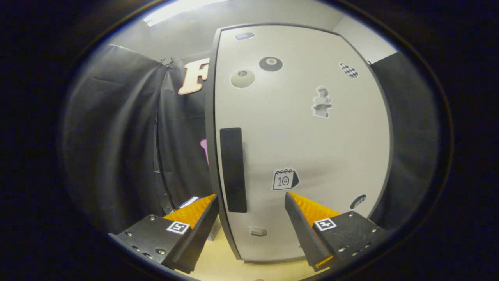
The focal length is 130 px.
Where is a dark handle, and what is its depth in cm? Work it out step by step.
Location: (231, 137)
Opposite edges: (222, 171), (243, 169)
Span in the image = sqrt((243 - 222)^2 + (171 - 169)^2) = 21 px
Actual span ≈ 3.1 cm
Depth = focal length * actual span / span in the image = 130 * 3.1 / 21 = 19.2 cm
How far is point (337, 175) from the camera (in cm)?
17.5
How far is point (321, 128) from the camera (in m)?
0.17
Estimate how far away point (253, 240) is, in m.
0.20
